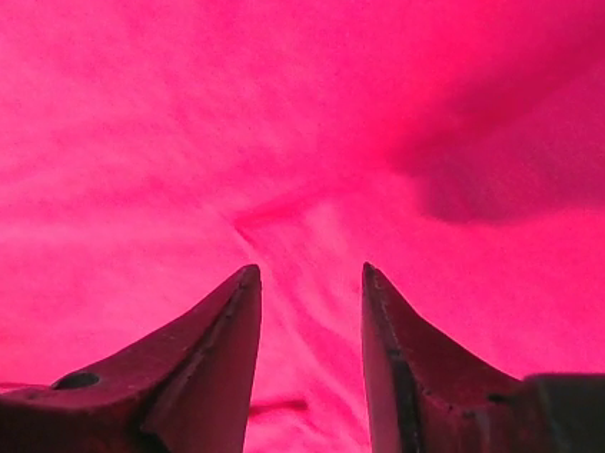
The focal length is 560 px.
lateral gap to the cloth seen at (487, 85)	Right by 1.8 in.
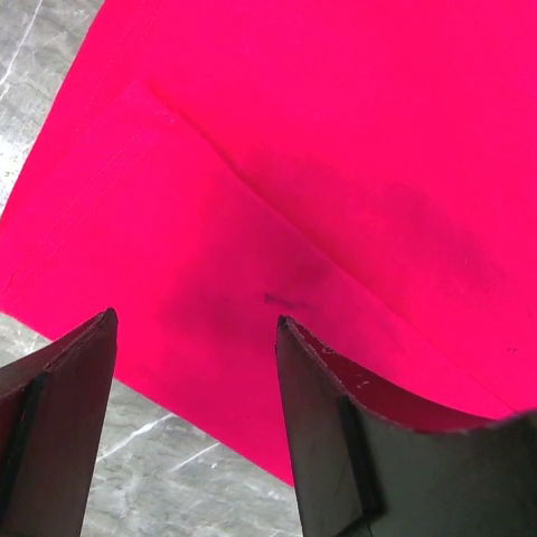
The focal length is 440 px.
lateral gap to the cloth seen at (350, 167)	Right by 2.6 in.
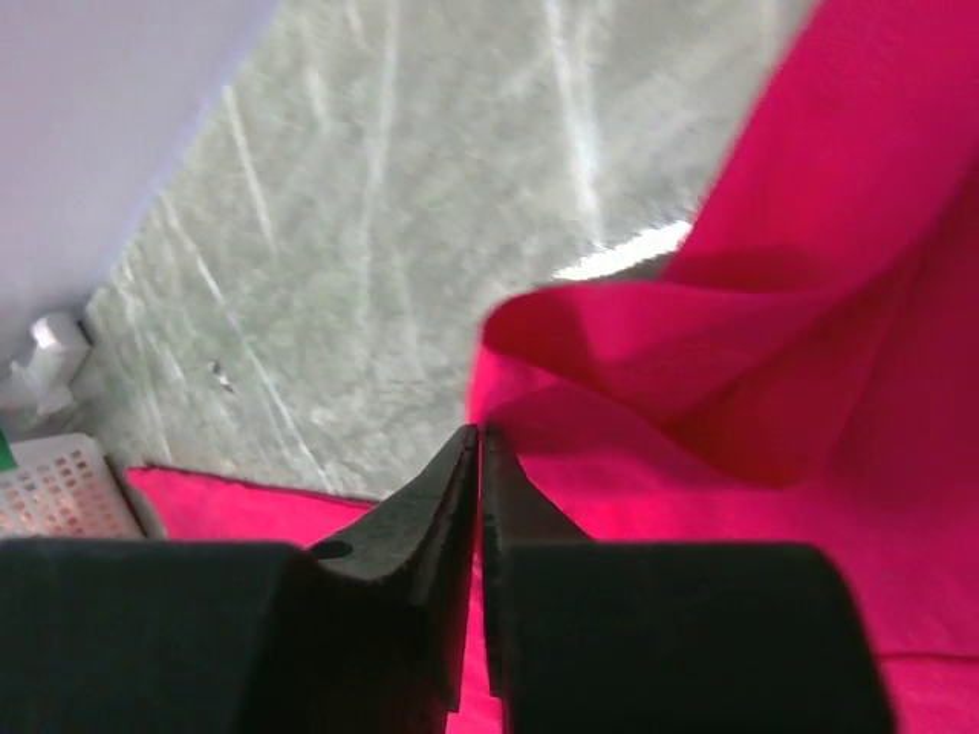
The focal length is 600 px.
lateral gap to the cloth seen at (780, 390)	Right by 2.3 in.
